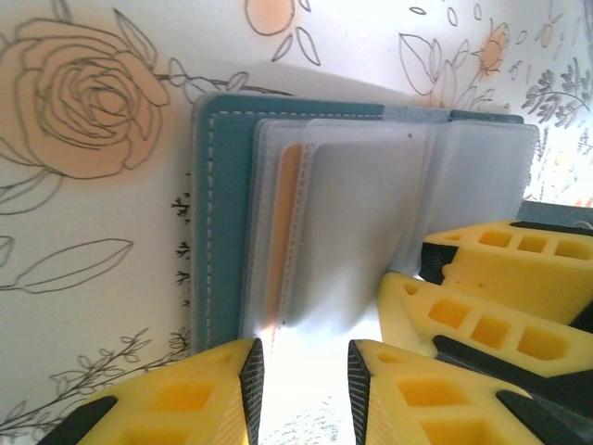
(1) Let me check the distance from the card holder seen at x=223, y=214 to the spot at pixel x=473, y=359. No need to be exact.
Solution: 3 inches.
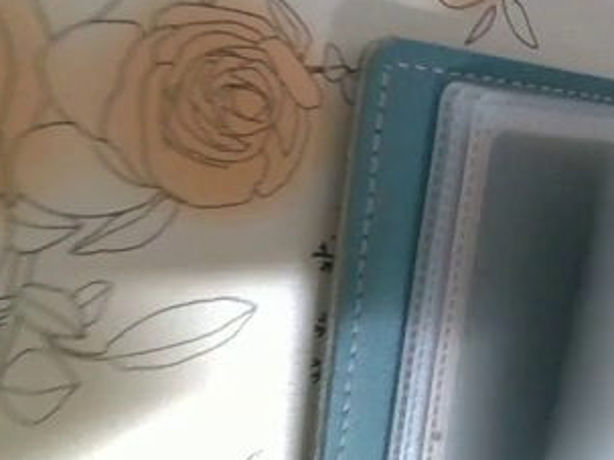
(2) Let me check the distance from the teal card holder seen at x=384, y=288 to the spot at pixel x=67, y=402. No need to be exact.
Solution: 2 inches.
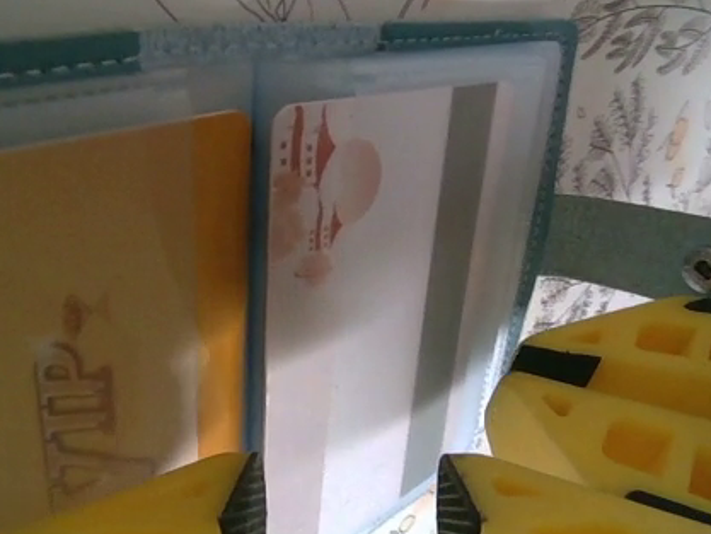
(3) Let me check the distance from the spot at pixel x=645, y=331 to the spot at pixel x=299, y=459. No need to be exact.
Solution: 3 inches.
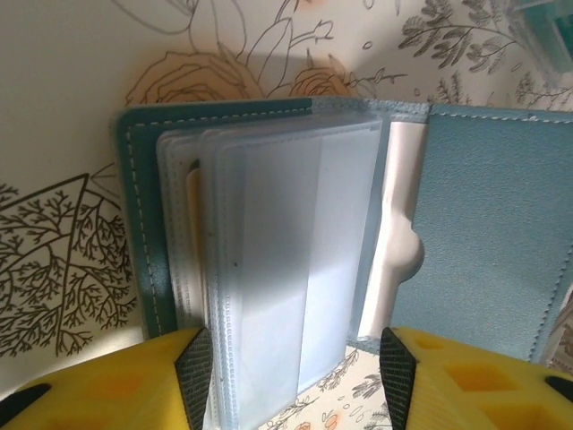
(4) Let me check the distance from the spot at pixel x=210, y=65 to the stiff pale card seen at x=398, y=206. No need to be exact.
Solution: 3 inches.
